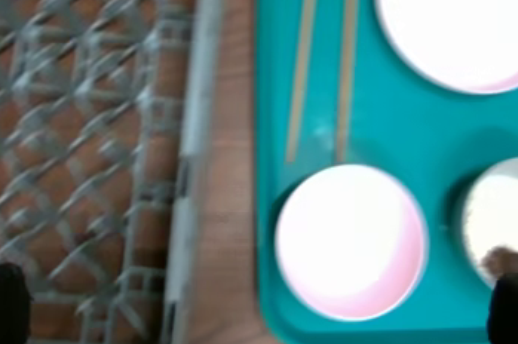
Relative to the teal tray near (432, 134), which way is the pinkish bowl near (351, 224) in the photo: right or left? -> left
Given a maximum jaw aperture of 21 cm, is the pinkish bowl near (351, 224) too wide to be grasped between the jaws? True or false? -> False.
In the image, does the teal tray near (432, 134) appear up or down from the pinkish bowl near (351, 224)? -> up
